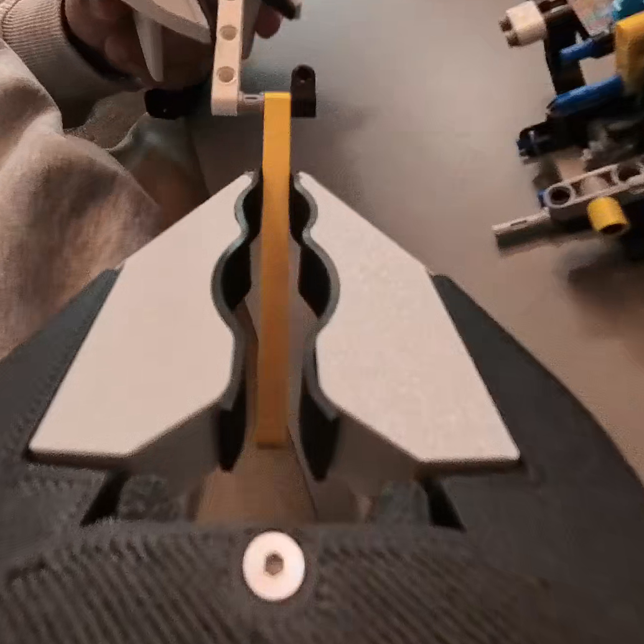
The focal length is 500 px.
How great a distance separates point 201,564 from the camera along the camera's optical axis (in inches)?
2.17

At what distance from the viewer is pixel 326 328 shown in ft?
0.279

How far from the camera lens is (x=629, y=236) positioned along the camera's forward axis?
14.5 cm

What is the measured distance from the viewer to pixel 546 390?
7.9 cm

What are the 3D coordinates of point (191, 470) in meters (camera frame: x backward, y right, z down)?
(-0.075, -0.019, 0.019)

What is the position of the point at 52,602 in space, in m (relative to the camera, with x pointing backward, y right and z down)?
(-0.052, -0.026, 0.025)

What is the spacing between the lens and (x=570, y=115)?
0.147 meters

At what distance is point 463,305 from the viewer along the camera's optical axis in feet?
0.298

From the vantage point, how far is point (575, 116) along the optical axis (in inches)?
5.79

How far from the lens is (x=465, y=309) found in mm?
90

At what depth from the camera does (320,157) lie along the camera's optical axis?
8.51 inches
